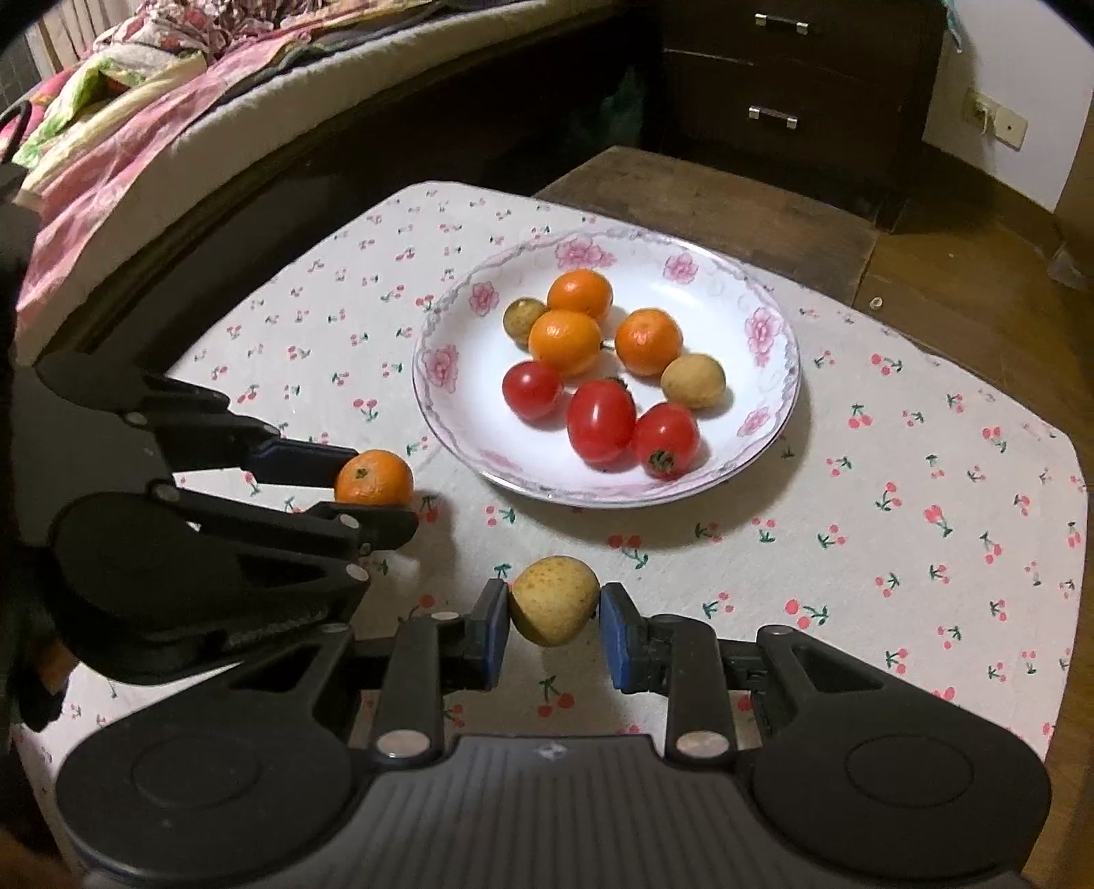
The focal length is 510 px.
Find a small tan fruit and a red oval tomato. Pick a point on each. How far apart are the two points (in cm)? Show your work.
Small tan fruit: pixel (552, 600), depth ≈ 13.8 cm
Red oval tomato: pixel (530, 383), depth ≈ 22.8 cm
Difference in the image plane ≈ 7.6 cm
Depth difference = 22.8 − 13.8 = 9.0 cm
Straight-line distance = √(difference in the image plane² + depth difference²) = √(7.6² + 9.0²) = 11.8 cm
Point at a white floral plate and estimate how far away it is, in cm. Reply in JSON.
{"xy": [727, 316], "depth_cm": 25.7}
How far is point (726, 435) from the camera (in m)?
0.220
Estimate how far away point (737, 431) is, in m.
0.217
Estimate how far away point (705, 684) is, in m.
0.073
